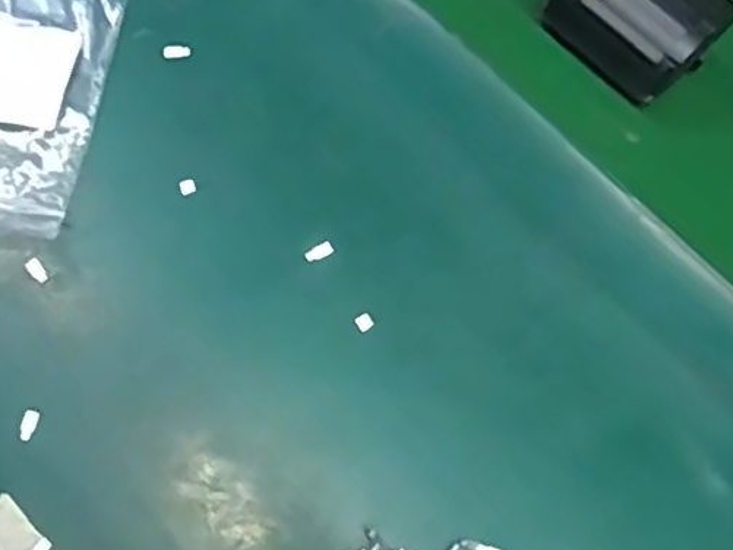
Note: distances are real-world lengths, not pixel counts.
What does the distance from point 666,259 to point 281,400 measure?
16.2cm

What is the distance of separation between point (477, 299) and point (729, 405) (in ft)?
0.332

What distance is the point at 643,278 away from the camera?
0.340 m

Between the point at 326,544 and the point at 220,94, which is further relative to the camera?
the point at 220,94

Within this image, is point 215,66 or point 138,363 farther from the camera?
point 215,66

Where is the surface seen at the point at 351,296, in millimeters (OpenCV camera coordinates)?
(-6, 9, 341)

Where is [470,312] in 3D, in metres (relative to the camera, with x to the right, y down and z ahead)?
(0.041, 0.015, 0.340)

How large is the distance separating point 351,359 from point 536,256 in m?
0.086

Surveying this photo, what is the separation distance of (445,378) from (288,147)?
120 mm

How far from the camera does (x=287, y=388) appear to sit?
327 mm

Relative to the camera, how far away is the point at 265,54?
0.376 m

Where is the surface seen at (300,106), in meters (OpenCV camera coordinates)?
(-0.029, -0.075, 0.370)

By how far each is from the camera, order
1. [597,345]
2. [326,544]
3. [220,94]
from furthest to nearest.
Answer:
[220,94] > [597,345] > [326,544]

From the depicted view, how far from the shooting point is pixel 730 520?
32.1 centimetres

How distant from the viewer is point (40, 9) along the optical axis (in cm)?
37.0

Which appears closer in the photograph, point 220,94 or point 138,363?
point 138,363

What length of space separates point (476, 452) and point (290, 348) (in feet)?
0.269

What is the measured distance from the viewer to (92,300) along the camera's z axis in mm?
328

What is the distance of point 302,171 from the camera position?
1.181 feet

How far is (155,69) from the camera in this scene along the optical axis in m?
0.367

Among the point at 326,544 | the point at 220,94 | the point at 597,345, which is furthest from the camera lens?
the point at 220,94

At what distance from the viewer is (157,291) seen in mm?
333

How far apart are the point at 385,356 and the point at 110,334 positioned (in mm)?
109
